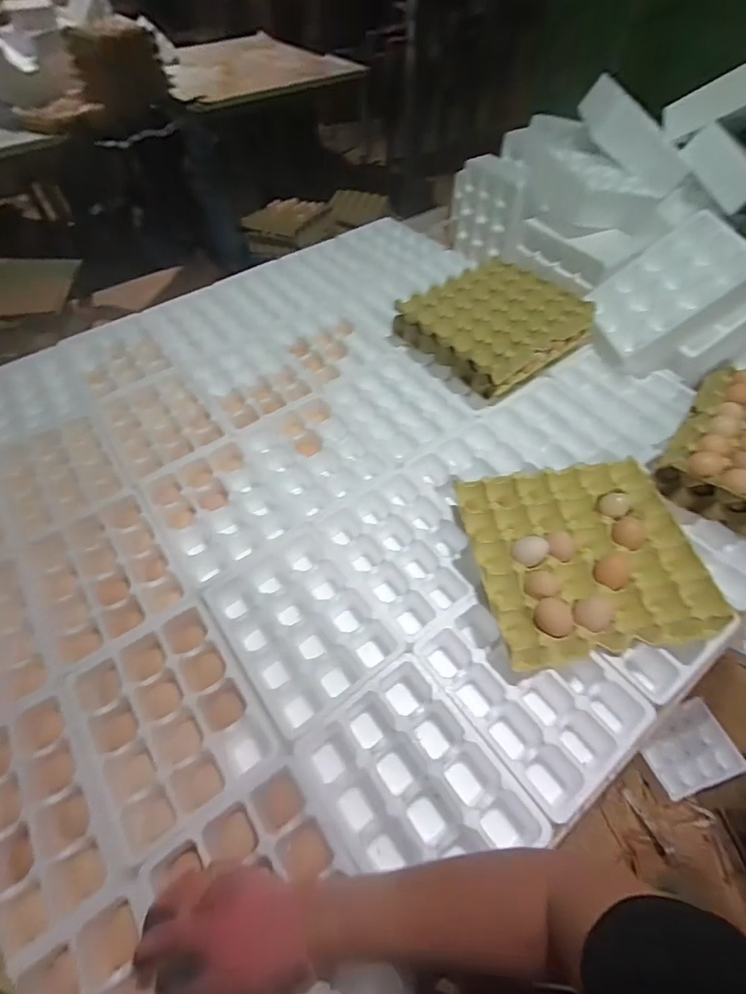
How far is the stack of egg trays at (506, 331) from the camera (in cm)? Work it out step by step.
Edges: (394, 332), (593, 312)
True size ≈ 40.1 cm
Size in pixels = √((593 − 394)² + (332 − 312)²) = 200 px
Focal length ≈ 450 px
Depth = focal length × true size / size in pixels = 450 × 40.1 / 200 = 90.2 cm
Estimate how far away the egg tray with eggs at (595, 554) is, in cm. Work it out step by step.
Edges: (456, 483), (734, 617)
True size ≈ 42.6 cm
Size in pixels = √((734 − 456)² + (617 − 483)²) = 309 px
Depth = focal length × true size / size in pixels = 450 × 42.6 / 309 = 62.0 cm
